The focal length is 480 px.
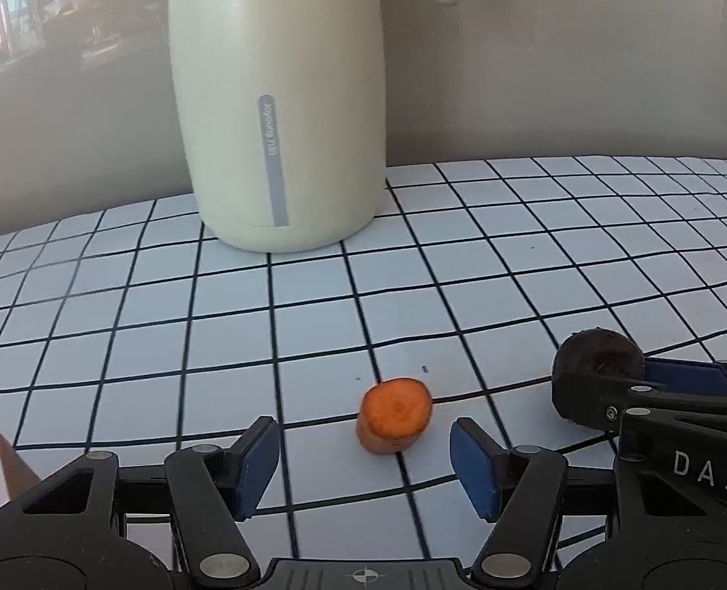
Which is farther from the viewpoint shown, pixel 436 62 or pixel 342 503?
pixel 436 62

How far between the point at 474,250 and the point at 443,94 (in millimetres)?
172

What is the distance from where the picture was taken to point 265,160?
249mm

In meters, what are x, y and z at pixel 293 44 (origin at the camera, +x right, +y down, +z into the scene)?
(-0.036, -0.127, 0.219)

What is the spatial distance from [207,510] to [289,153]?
0.209m

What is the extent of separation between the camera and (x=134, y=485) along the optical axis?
0.274ft

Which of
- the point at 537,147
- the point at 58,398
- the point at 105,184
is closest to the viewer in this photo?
the point at 58,398

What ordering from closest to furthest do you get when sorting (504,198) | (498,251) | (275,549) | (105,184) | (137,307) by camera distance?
(275,549)
(137,307)
(498,251)
(504,198)
(105,184)

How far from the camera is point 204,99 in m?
0.236

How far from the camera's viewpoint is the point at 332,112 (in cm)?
24.9

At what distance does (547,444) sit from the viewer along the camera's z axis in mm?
188

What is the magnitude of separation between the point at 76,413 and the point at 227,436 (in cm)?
8.4

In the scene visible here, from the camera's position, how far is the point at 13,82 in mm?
299

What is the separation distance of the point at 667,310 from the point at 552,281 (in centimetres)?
7.6

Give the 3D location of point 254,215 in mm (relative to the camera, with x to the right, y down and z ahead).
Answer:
(-64, -46, 272)

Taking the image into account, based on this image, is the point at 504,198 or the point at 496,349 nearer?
the point at 496,349

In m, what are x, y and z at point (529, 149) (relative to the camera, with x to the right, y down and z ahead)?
(0.159, -0.141, 0.430)

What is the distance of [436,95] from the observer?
0.385 metres

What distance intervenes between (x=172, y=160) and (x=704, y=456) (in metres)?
0.409

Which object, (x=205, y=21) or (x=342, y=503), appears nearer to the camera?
(x=342, y=503)

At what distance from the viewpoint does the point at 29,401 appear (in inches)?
8.12

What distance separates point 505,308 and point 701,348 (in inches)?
4.76

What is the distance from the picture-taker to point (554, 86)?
0.393 meters
